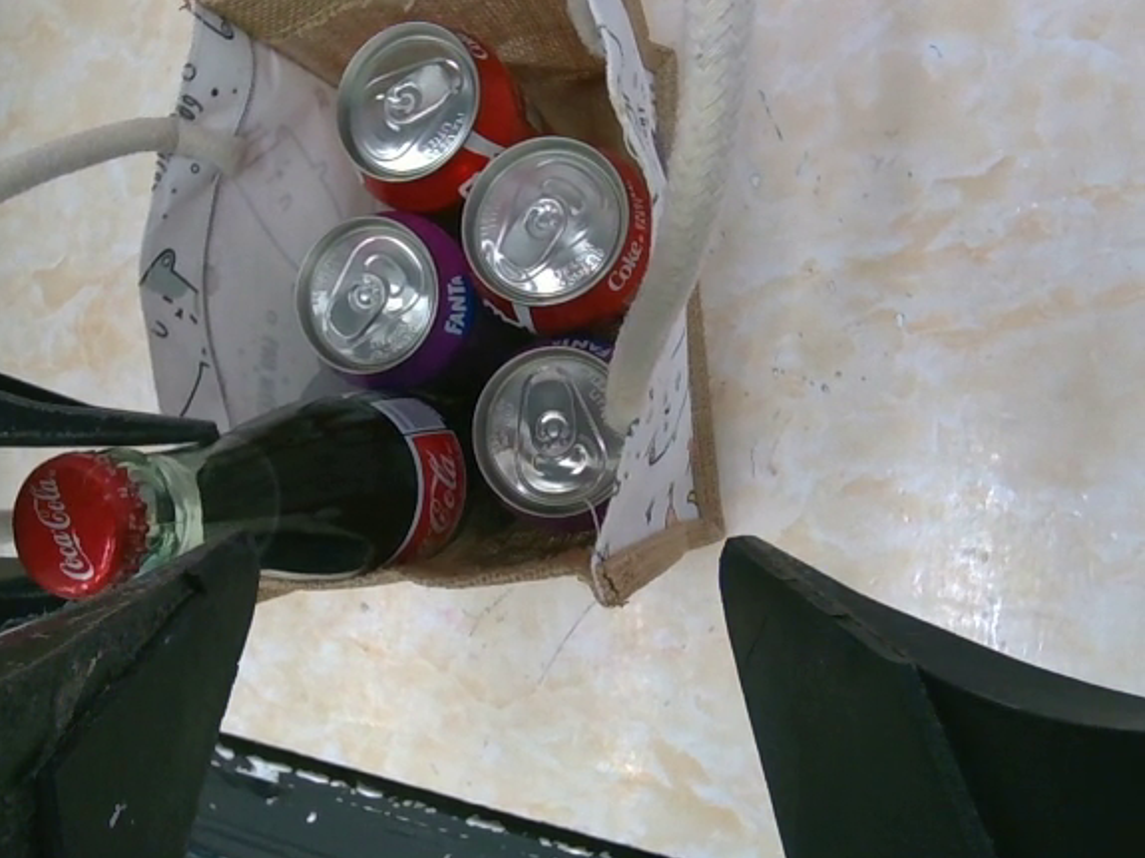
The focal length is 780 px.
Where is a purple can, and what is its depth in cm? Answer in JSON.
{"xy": [393, 317], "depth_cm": 26.4}
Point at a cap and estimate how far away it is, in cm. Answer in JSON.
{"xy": [78, 506], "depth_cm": 14.5}
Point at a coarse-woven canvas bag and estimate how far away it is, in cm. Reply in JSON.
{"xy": [228, 239], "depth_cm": 29.4}
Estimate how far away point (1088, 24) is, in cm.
29.6
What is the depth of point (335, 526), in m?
0.207
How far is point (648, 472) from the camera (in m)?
0.220
